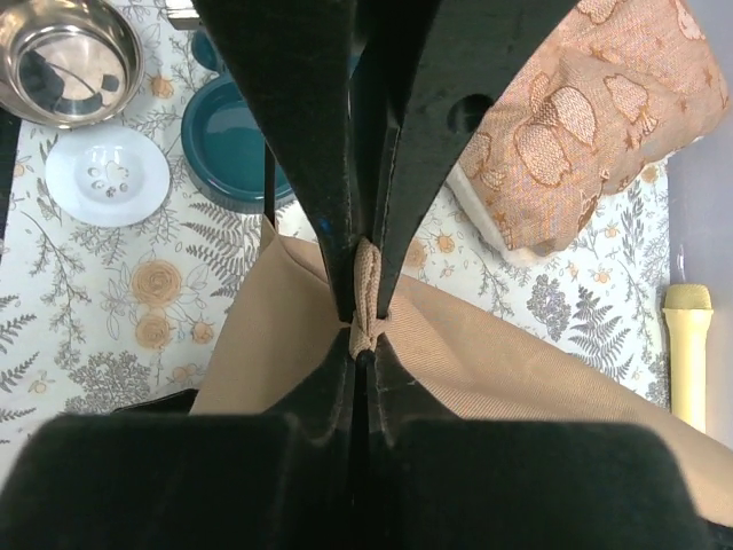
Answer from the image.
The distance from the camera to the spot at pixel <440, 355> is 0.176 metres.
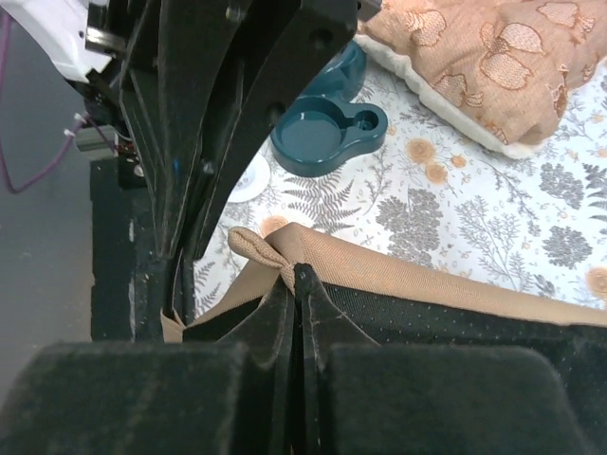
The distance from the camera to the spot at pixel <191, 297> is 0.480 metres.
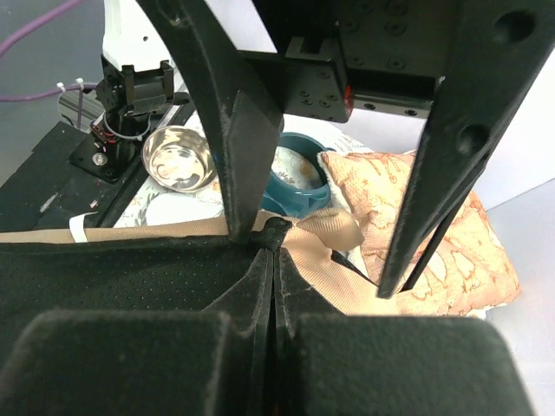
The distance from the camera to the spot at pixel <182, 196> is 0.514 metres.
